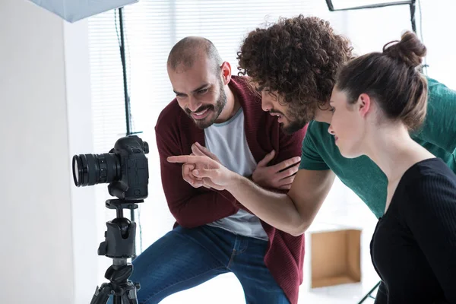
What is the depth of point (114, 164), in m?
1.545
